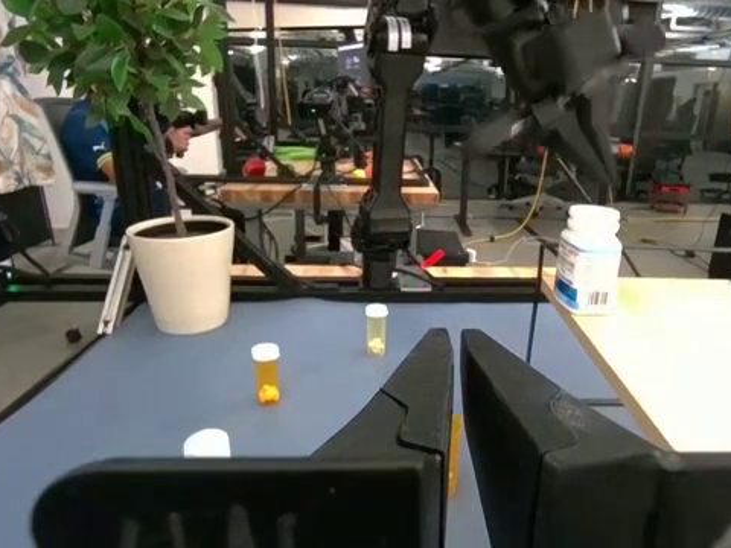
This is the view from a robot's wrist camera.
Suppose someone exchanges the positions of the white cap located at (x=206, y=443) and the white bottle located at (x=590, y=259); where would the white cap located at (x=206, y=443) sit relative to the white bottle located at (x=590, y=259) in the photo, right or left?
A: right
B: left
Answer: A
Someone directly behind the camera, looking where it looks, wants to face the white cap located at (x=206, y=443). Should they turn right or left?
A: left
B: right
Answer: A
If a horizontal line sweeps up the photo from its bottom edge, which would it touch first, the white cap located at (x=206, y=443) or the white bottle located at (x=590, y=259)?
A: the white bottle
B: the white cap
Answer: B
To tap the white bottle located at (x=590, y=259) on the edge nearest to the gripper, which edge should the gripper aim for, right or left as seen by the camera?
A: left
B: right
Answer: A
